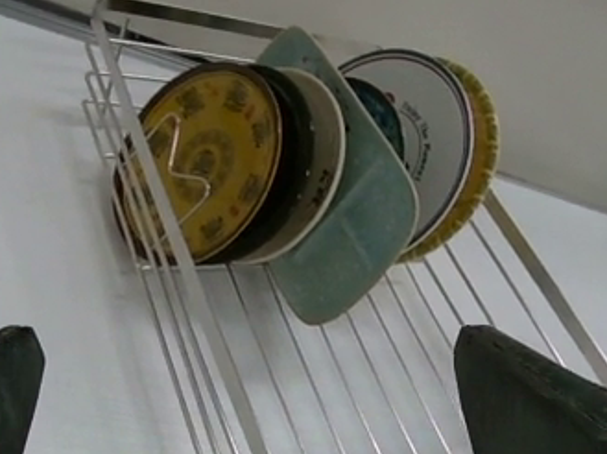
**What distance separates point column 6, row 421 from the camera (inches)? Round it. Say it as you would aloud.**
Five inches.

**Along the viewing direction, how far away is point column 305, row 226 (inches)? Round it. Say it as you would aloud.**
Nineteen inches.

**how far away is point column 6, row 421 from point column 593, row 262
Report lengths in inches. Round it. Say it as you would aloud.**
Thirty-three inches.

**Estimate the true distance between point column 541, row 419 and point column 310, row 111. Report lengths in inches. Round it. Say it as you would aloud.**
Sixteen inches.

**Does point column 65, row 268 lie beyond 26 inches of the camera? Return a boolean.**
False

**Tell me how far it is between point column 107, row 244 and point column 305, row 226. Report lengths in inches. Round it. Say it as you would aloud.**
Six inches.

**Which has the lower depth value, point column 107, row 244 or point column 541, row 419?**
Point column 541, row 419.

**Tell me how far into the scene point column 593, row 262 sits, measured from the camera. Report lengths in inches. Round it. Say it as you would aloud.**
Thirty-four inches.

